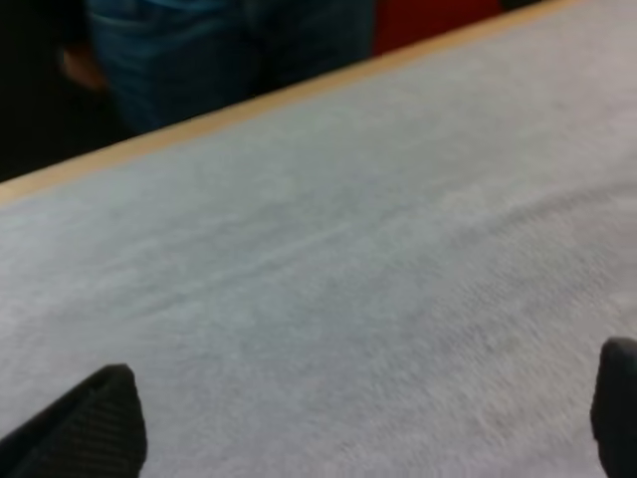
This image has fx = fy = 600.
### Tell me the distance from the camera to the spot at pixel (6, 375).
32.2 cm

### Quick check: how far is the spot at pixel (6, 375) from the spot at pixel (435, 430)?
22.3 cm

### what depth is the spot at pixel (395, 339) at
30.8 cm

